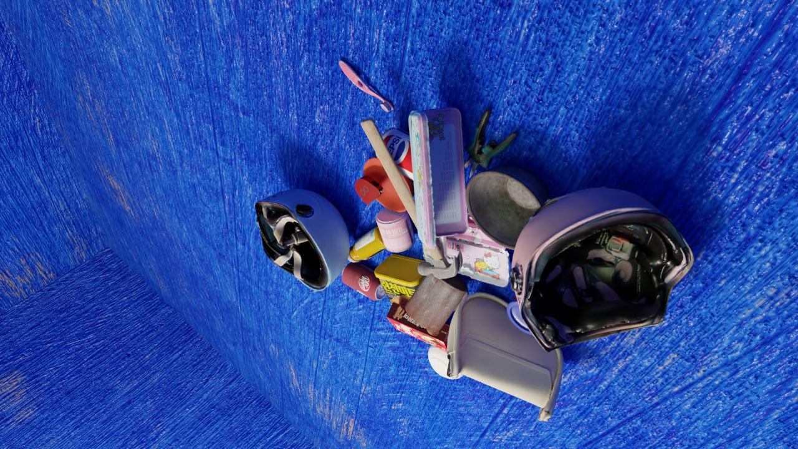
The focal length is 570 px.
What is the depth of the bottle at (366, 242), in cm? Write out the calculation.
Edge pixels: (348, 259), (381, 237)
True size parallel to the image plane ~ 9.0 cm
Size in pixels = sqrt((381 - 348)**2 + (259 - 237)**2) = 40 px
Distance from the camera = focal length * true size / size in pixels = 570 * 9.0 / 40 = 128.2 cm
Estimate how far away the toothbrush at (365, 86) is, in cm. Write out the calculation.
Edge pixels: (338, 62), (391, 110)
True size parallel to the image plane ~ 12.8 cm
Size in pixels = sqrt((391 - 338)**2 + (110 - 62)**2) = 72 px
Distance from the camera = focal length * true size / size in pixels = 570 * 12.8 / 72 = 101.3 cm
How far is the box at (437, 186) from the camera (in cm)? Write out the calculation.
Edge pixels: (422, 110), (433, 248)
True size parallel to the image plane ~ 21.8 cm
Size in pixels = sqrt((433 - 422)**2 + (248 - 110)**2) = 138 px
Distance from the camera = focal length * true size / size in pixels = 570 * 21.8 / 138 = 90.0 cm
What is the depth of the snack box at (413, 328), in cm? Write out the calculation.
Edge pixels: (390, 307), (447, 343)
True size parallel to the image plane ~ 15.1 cm
Size in pixels = sqrt((447 - 390)**2 + (343 - 307)**2) = 67 px
Distance from the camera = focal length * true size / size in pixels = 570 * 15.1 / 67 = 128.5 cm
